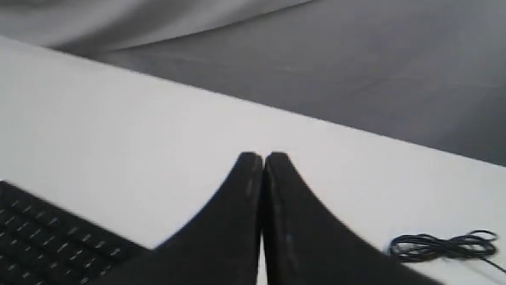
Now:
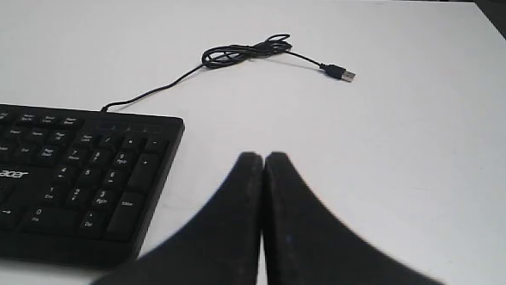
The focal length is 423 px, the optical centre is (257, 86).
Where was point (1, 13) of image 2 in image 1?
[196, 128]
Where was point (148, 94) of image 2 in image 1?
hidden
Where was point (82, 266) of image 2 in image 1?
out of view
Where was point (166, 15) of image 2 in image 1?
[347, 164]
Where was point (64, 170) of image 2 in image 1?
out of view
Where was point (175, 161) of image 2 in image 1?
out of view
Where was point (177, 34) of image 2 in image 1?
[359, 195]
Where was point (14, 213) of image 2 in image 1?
out of view
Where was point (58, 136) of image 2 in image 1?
out of view
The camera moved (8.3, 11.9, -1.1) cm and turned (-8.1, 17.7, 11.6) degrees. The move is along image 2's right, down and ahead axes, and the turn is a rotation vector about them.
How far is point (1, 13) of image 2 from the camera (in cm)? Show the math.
In image 1: (196, 128)
Lens distortion: small
With the camera's turn undone = (196, 128) rotated by (8.1, -17.7, -11.6) degrees = (58, 96)
Parallax in y = 96 - 13 = 83 px
Pixels from centre = 96 - 86 = 10 px
Depth = (focal length * move down - pixels from centre * move ahead) / parallax = (423 * 11.9 - 10 * (-1.1)) / 83 = (5033.7 - (-11)) / 83 = 5044.7 / 83 = 60.8 cm
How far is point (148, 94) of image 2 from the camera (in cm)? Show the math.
In image 1: hidden, so can't triangulate
Depth: about 45.8 cm
